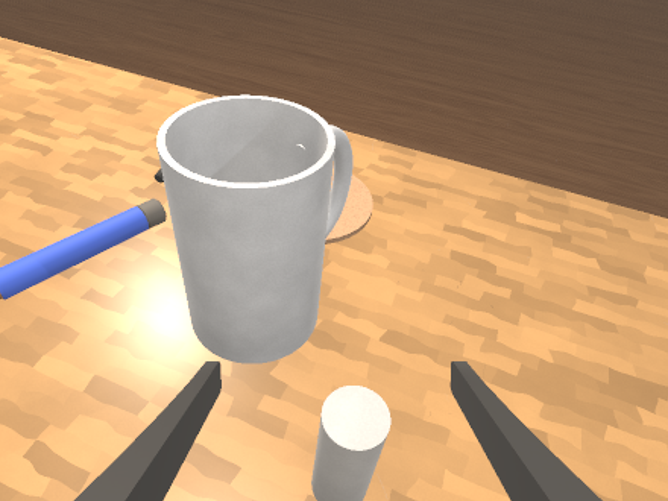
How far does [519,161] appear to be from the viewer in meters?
1.585

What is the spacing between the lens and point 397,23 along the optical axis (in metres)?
2.450

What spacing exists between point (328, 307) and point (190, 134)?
0.395 ft

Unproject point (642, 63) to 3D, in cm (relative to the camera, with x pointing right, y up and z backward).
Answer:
(146.0, 88.5, -232.8)

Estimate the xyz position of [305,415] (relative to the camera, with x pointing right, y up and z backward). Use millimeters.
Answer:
(-13, -78, -223)

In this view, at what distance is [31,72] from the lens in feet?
1.465

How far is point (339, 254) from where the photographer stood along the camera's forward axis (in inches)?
11.98

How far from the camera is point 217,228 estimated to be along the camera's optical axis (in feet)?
0.588

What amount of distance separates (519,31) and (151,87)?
2551mm

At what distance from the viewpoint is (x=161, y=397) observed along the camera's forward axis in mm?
223

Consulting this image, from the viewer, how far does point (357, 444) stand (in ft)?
0.506

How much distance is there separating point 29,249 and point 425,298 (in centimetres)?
23.9

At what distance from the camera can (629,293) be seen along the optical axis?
30.2cm

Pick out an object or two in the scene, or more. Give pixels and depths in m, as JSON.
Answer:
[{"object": "cylinder", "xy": [348, 447], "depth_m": 0.153}, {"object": "marker", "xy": [55, 258], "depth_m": 0.262}, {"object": "mug", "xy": [257, 226], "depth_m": 0.179}]
